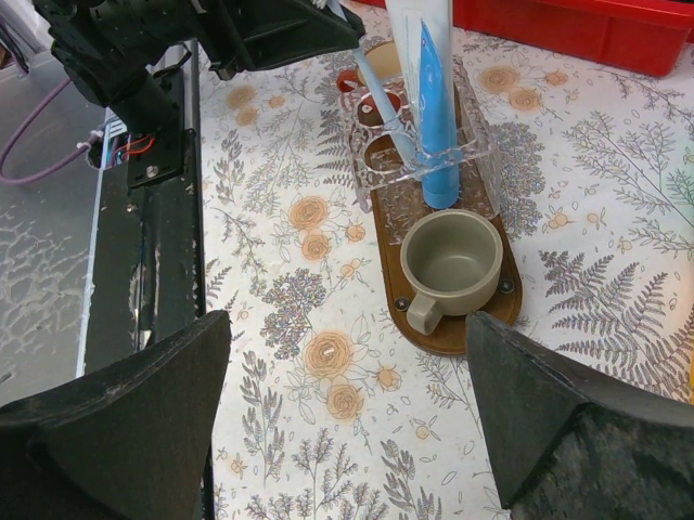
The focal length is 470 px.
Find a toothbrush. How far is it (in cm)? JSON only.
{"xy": [381, 100], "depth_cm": 33.1}
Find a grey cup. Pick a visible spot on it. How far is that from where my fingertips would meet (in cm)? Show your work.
Where the fingertips would meet: at (346, 323), depth: about 14.9 cm
Grey cup: at (451, 254), depth: about 34.7 cm
Forward = object depth - fingertip depth = 34.7 - 14.9 = 19.8 cm
Right of the fingertips: about 7.7 cm
Down from the fingertips: about -2.7 cm
Distance = sqrt(forward^2 + right^2 + down^2) = sqrt(19.8^2 + 7.7^2 + (-2.7)^2) = 21.4 cm
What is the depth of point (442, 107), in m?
0.28
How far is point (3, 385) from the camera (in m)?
0.46
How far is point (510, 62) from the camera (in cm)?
48.3
